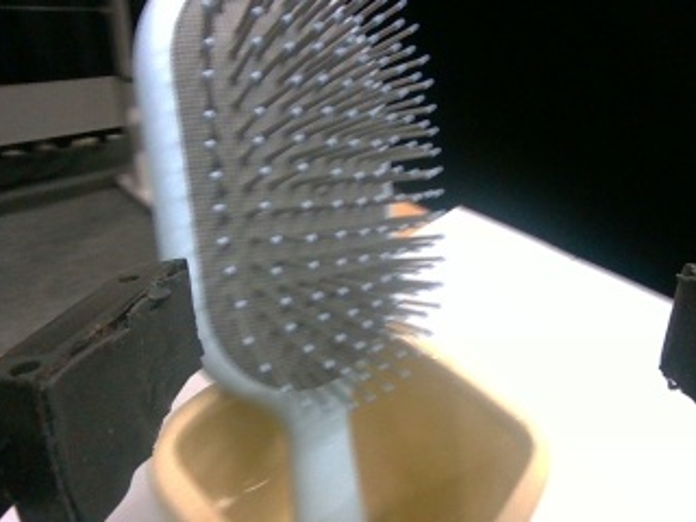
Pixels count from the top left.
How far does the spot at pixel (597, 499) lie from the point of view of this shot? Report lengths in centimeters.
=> roughly 23 cm
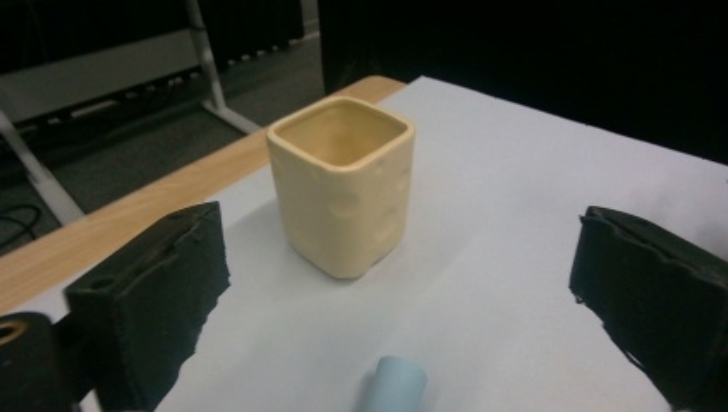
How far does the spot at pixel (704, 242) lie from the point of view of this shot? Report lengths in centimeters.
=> roughly 33 cm
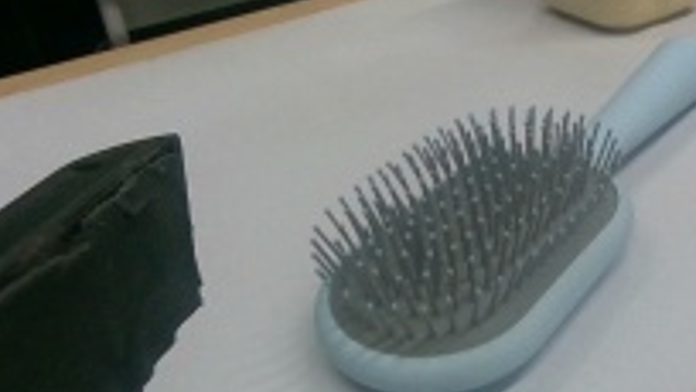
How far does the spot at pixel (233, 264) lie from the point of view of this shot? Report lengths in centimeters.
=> roughly 28 cm
